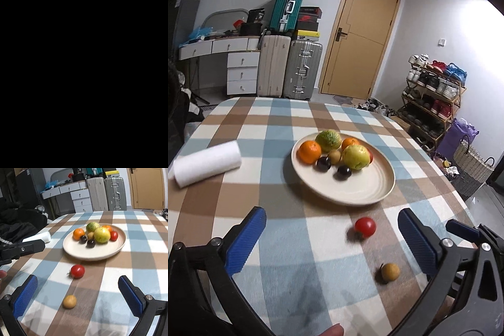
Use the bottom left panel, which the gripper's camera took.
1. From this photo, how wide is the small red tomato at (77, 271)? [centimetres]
3.3cm
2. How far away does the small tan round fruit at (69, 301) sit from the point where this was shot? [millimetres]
160mm
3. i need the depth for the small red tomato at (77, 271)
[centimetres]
21.6cm
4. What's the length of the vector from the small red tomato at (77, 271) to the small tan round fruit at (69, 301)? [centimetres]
7.4cm
